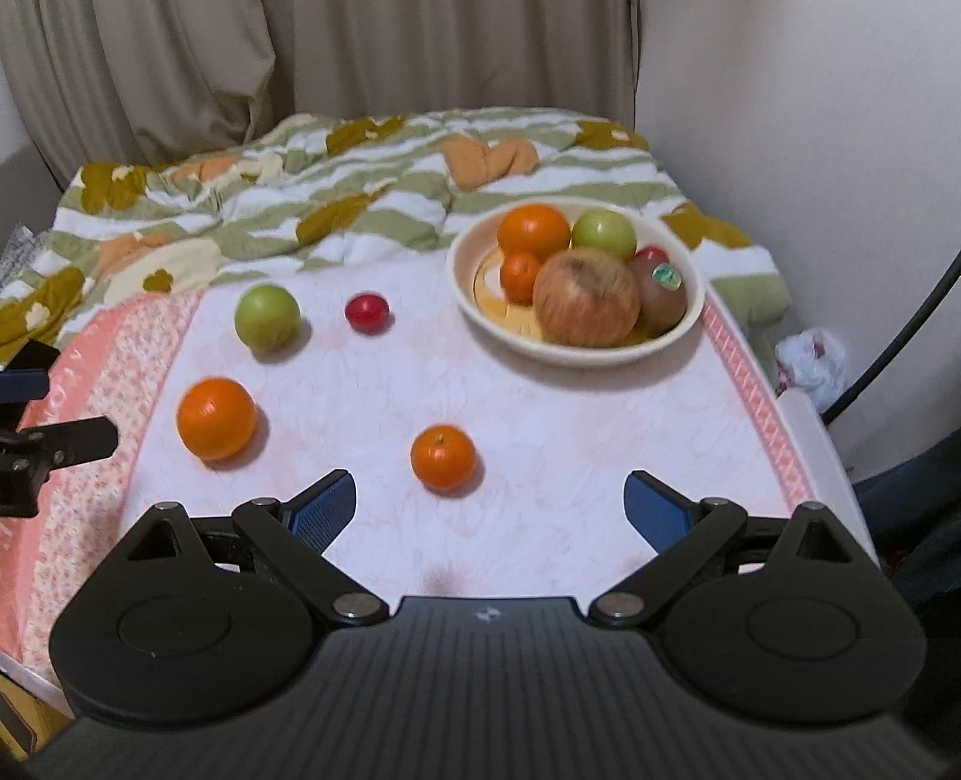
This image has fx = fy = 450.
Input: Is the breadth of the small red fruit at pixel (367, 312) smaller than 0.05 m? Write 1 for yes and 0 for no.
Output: 1
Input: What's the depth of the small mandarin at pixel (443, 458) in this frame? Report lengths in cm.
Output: 23.9 cm
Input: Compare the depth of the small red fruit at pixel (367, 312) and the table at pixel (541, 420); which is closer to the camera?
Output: The table
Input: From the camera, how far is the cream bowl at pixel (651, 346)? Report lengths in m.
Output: 0.278 m
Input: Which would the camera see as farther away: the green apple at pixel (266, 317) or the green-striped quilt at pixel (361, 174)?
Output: The green-striped quilt
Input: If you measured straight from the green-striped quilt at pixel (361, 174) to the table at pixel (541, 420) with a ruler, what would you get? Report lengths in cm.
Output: 82.6 cm
